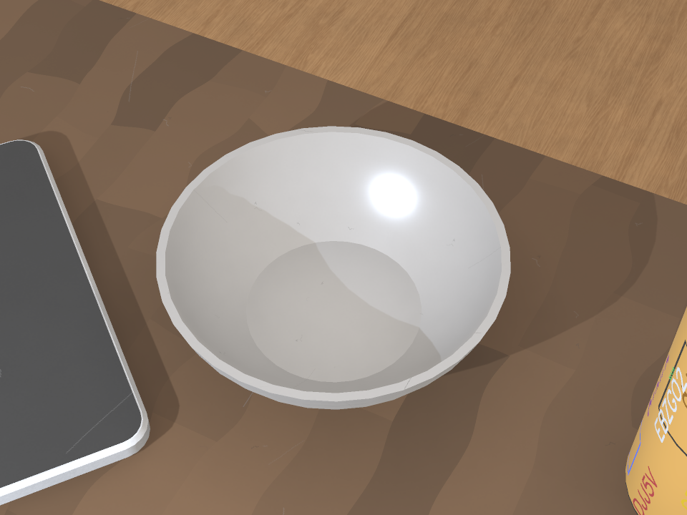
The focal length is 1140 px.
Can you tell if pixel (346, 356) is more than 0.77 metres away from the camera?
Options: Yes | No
No
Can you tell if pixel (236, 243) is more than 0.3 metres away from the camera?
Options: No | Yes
Yes
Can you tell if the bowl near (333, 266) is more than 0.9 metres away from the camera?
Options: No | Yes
No
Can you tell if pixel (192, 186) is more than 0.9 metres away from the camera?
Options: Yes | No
No
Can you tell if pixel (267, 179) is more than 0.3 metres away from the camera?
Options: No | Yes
Yes
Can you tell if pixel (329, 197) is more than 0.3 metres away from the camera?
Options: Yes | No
Yes
